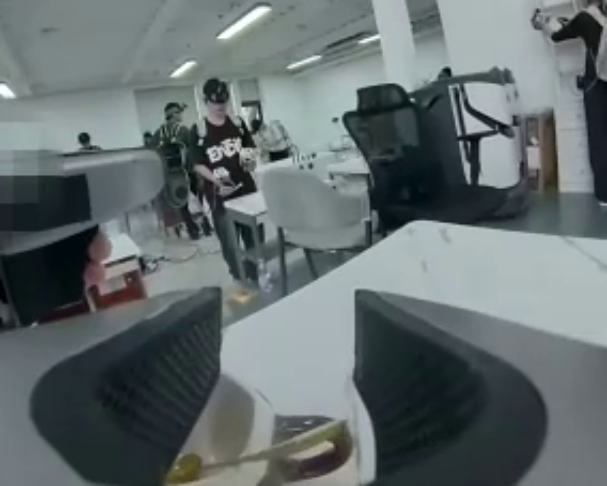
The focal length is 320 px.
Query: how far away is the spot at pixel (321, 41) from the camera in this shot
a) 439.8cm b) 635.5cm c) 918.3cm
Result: a
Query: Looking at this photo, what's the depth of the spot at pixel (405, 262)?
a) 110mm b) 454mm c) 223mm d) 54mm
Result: b
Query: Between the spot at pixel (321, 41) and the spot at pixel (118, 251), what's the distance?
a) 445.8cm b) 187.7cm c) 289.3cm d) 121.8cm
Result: a
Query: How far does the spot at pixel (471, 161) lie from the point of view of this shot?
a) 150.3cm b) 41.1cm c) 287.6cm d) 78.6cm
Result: a
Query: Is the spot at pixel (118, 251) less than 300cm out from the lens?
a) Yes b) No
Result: a
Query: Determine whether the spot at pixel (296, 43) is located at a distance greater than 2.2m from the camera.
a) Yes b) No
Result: a
